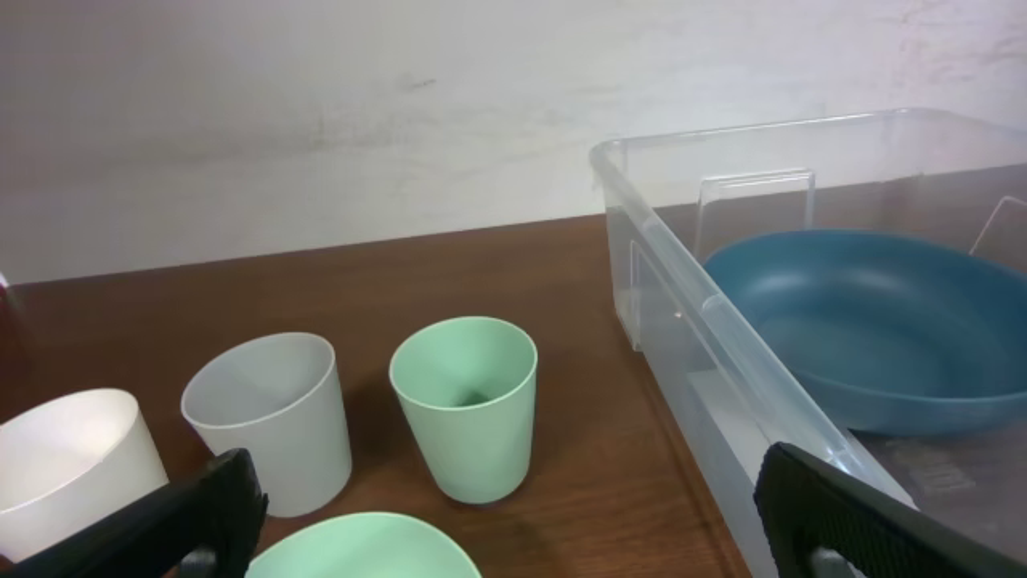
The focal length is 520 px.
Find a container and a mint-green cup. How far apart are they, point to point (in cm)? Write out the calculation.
Container: pixel (907, 170), depth ≈ 41.8 cm
Mint-green cup: pixel (466, 362), depth ≈ 31.5 cm
Gap across the image ≈ 37.5 cm
Depth gap = 41.8 - 31.5 = 10.3 cm
Straight-line distance = √(gap across the image² + depth gap²) = √(37.5² + 10.3²) = 38.9 cm
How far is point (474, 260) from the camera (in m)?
0.555
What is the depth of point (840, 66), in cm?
58.3
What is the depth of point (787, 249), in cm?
41.8
